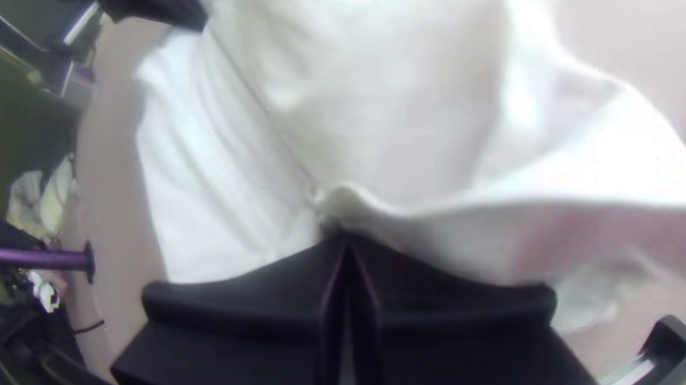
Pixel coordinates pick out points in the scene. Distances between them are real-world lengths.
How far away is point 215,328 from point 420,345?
0.032 m

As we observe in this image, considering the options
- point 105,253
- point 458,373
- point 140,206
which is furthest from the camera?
point 105,253

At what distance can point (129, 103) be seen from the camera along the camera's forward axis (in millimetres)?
189

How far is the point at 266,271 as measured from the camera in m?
0.067

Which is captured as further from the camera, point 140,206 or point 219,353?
point 140,206

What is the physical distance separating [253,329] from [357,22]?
0.166m

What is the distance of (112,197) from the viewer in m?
0.199

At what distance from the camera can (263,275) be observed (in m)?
0.064

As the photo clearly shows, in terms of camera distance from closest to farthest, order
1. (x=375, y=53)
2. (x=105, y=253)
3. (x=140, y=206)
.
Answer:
(x=375, y=53) < (x=140, y=206) < (x=105, y=253)

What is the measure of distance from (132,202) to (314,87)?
0.156 meters

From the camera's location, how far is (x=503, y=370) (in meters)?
0.033

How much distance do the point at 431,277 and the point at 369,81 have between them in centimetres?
11.6

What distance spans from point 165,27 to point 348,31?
0.161 metres

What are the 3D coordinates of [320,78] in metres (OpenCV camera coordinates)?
(-0.013, -0.063, 0.154)

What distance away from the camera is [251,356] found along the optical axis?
0.038 metres

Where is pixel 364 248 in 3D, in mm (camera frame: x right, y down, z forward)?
(6, 17, 89)

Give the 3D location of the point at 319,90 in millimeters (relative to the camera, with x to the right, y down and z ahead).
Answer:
(-13, -55, 154)

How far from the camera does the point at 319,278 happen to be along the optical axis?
0.066m

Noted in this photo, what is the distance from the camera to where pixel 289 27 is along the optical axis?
0.523 feet

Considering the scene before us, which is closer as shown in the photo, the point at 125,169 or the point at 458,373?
the point at 458,373

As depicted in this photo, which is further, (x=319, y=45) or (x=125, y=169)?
(x=125, y=169)

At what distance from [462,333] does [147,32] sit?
28.8 centimetres

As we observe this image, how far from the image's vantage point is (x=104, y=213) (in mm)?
209
